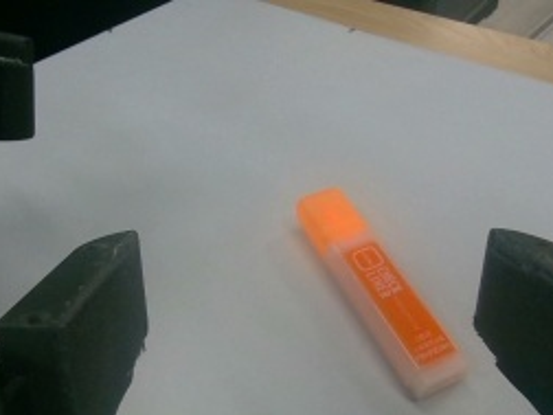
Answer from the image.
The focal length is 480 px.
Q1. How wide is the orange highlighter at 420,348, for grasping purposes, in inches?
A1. 1.0 in

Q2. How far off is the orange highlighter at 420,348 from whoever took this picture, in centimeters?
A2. 18.7 cm

